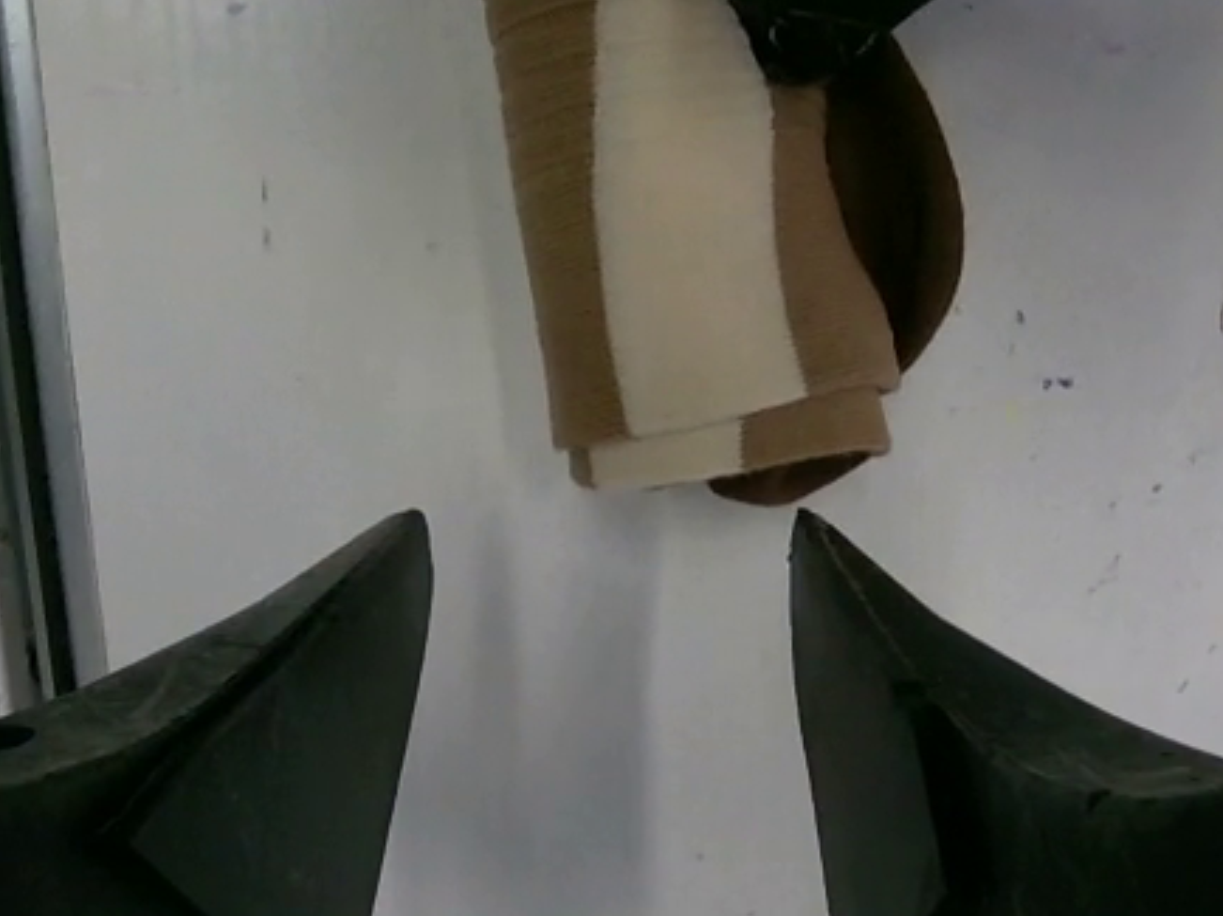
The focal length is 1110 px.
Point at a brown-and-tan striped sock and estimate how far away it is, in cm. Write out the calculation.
Pixel: (714, 328)
Opposite edges: (520, 212), (826, 163)
Span in the image = sqrt((826 - 520)**2 + (212 - 163)**2) = 310 px
Real span ~ 4.5 cm
Depth = focal length * real span / span in the image = 1110 * 4.5 / 310 = 16.1 cm
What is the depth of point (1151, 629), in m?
0.23
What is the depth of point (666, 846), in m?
0.23
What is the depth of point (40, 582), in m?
0.19
